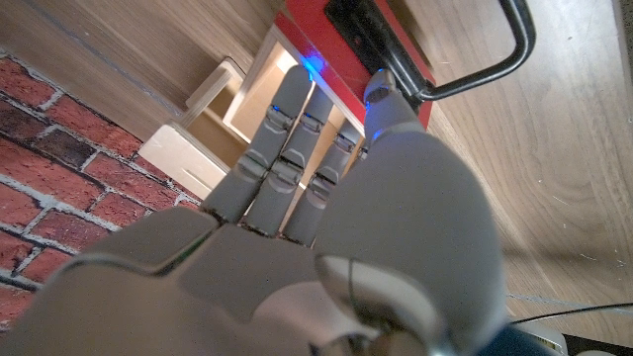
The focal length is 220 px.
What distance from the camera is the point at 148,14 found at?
256mm

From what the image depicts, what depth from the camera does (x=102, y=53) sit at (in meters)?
0.345

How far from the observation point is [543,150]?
0.701 feet

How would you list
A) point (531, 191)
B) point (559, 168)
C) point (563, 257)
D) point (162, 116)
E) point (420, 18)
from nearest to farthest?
point (420, 18), point (559, 168), point (531, 191), point (563, 257), point (162, 116)

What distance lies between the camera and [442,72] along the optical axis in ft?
0.631

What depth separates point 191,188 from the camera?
33.2 centimetres

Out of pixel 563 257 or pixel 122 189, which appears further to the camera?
pixel 122 189

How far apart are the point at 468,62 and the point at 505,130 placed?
0.078 metres

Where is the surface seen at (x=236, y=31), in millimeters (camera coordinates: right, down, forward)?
(-88, -150, 233)

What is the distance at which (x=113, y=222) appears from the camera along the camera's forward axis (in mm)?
526

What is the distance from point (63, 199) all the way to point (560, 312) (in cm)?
110.1

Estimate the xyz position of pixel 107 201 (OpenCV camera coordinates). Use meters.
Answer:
(-0.504, 0.034, 0.523)

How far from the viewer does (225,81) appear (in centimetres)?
25.9

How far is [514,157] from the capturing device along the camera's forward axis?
230mm

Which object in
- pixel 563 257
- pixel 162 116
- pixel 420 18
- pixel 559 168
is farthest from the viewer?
pixel 162 116

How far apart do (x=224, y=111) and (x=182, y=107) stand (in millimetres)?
111

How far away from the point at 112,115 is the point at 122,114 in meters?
0.050

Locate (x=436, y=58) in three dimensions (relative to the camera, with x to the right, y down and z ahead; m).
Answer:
(0.098, -0.099, 0.186)

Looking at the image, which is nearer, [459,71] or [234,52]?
[459,71]

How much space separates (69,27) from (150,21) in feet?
0.585

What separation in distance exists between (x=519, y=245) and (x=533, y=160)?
0.184m

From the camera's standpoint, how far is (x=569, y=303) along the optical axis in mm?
430

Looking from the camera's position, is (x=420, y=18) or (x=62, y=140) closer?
(x=420, y=18)
